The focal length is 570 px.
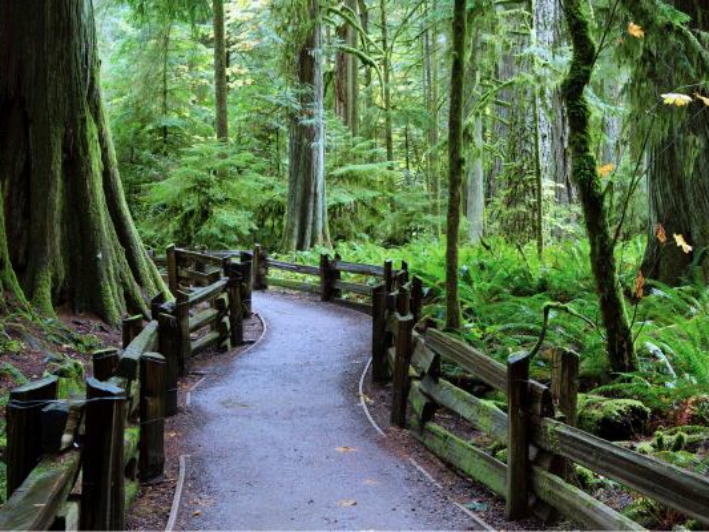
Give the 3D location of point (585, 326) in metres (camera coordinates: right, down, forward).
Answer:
(3.17, 0.83, 7.87)

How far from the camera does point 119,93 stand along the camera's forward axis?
84.9 feet

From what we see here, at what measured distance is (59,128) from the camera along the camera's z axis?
339 inches

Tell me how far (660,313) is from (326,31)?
2133 cm

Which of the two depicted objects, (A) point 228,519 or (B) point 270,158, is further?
(B) point 270,158

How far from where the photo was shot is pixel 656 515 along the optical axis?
150 inches

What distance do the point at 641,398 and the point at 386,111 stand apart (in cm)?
1782

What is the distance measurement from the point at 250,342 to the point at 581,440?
295 inches

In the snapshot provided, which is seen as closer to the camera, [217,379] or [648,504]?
[648,504]

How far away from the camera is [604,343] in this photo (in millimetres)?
6771

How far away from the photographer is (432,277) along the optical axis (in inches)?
483

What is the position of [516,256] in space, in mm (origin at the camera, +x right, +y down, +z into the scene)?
(3323, -205, 11762)

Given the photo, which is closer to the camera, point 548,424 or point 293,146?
point 548,424

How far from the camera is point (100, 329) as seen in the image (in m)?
8.36

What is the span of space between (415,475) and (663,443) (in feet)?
6.74

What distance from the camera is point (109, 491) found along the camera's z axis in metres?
3.12

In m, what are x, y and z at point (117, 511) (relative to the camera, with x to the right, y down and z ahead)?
(-1.44, 1.49, 3.47)

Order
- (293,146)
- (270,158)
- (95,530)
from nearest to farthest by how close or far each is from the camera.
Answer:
(95,530), (293,146), (270,158)

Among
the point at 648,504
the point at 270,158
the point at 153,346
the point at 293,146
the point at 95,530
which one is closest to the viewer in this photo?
the point at 95,530

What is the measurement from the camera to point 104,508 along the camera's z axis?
9.90 feet

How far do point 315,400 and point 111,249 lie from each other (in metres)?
4.48

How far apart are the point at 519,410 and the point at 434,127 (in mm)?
18842

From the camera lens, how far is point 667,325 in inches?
317
